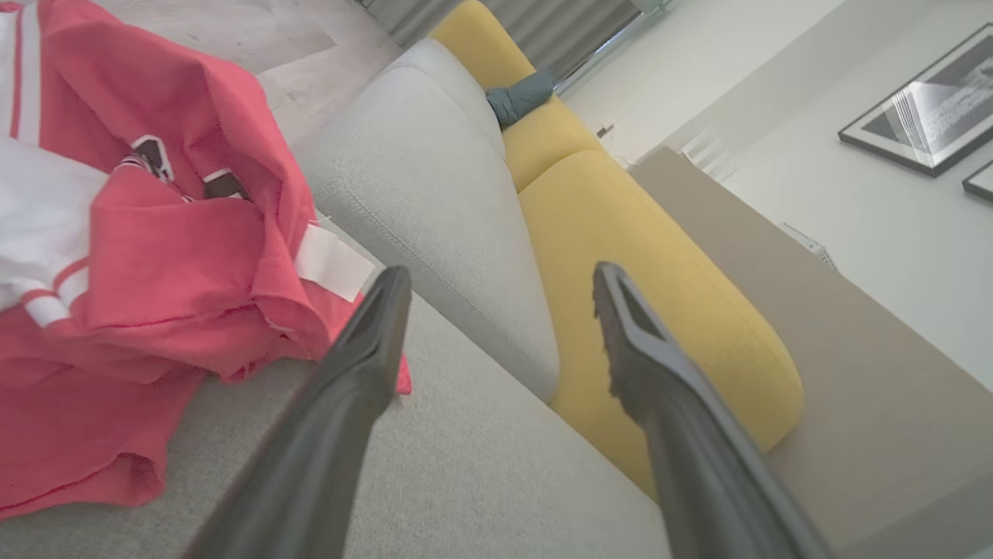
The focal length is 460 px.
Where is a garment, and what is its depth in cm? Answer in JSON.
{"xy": [130, 255], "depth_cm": 15.8}
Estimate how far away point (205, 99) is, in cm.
19.9
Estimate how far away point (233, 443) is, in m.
0.232
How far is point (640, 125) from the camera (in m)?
2.236
